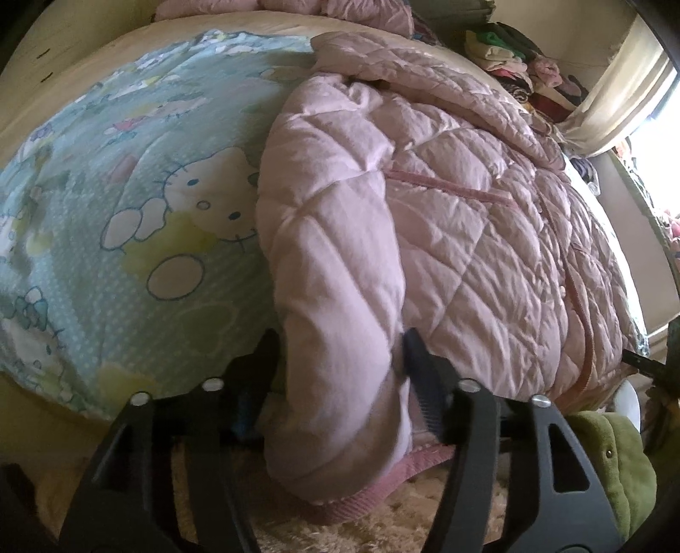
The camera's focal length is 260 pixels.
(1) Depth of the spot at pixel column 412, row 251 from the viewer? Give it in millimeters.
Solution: 139
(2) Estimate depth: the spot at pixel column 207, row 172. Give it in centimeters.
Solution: 16.0
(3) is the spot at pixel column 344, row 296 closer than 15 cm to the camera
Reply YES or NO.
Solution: YES
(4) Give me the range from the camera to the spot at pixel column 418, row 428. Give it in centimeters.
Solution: 10.6
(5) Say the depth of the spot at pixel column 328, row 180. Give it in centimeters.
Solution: 12.7
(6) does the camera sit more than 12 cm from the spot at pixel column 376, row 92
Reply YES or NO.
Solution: YES
